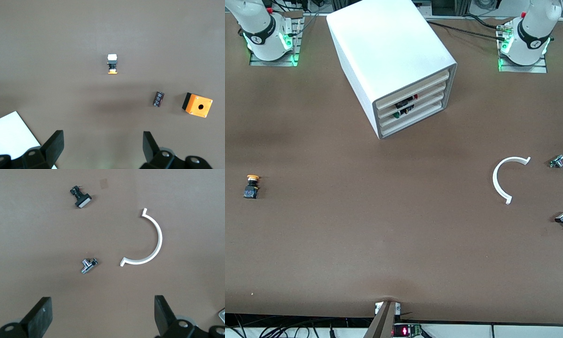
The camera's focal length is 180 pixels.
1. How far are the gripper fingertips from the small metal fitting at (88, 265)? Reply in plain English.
Distance from the claw tips to the small metal fitting at (88, 265) is estimated at 396 mm.
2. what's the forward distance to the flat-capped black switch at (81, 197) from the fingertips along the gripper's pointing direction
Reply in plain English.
The approach-axis offset between the TCP and the flat-capped black switch at (81, 197) is 382 mm.
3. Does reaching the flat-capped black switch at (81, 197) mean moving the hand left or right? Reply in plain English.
Compared with the jaws, the flat-capped black switch at (81, 197) is off to the left.
